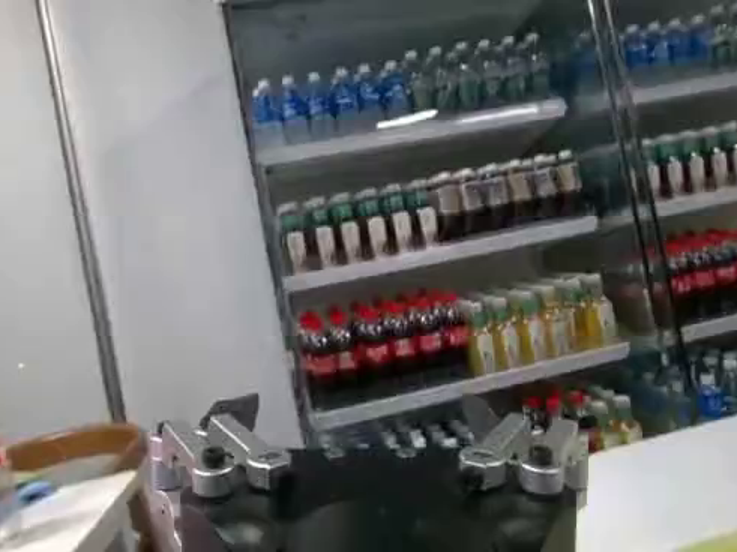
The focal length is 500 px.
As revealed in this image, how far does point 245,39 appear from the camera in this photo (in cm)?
131.9

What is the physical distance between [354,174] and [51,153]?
43.43 inches

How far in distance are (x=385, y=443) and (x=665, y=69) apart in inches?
54.48

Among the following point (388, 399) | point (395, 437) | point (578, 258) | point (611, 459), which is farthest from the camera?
point (578, 258)

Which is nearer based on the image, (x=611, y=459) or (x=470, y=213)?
(x=611, y=459)

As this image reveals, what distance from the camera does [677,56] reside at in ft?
5.113

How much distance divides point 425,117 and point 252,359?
1.005 metres

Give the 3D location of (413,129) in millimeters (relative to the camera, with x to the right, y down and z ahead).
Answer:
(119, -398, 1366)

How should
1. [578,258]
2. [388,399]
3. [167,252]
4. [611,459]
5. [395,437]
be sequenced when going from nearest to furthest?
[611,459], [388,399], [395,437], [578,258], [167,252]

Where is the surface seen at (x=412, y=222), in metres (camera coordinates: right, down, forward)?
(0.115, -0.144, 1.362)

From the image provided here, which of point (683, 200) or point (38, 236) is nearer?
point (683, 200)

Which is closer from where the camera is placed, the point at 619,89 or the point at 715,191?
the point at 619,89

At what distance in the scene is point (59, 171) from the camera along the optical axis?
169.7cm

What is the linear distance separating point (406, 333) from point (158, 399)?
98.8cm

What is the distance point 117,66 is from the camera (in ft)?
5.717

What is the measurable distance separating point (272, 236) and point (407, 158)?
60.4 centimetres

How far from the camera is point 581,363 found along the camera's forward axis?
53.53 inches

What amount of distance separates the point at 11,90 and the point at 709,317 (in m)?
2.388

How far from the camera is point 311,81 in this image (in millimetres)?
1338

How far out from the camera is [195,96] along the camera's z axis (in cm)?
178.5

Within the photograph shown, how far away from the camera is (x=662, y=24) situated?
1.532 metres

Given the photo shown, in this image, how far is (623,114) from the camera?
133.2cm

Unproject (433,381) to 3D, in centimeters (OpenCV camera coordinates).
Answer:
(16.7, 27.9, 131.7)
